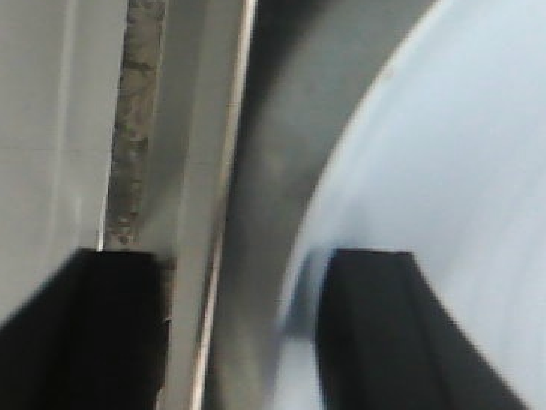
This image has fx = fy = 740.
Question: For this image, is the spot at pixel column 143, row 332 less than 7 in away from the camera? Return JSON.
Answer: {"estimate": true}

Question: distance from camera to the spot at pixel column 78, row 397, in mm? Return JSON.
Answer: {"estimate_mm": 83}

